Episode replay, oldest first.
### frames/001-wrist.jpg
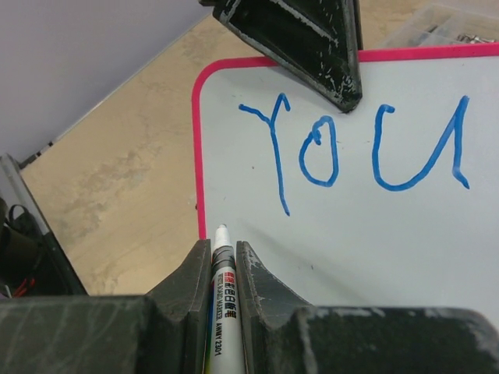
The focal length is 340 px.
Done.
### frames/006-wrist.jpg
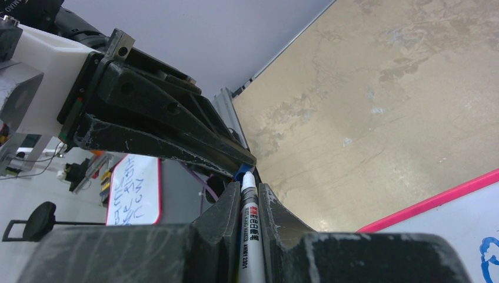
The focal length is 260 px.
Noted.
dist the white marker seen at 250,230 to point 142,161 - 0.890 meters
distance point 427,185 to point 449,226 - 0.185 meters
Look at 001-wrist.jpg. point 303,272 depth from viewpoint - 0.225 meters
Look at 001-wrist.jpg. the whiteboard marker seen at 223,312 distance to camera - 0.099 meters
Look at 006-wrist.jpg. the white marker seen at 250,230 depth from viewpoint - 0.098 meters
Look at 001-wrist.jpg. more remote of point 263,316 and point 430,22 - point 430,22
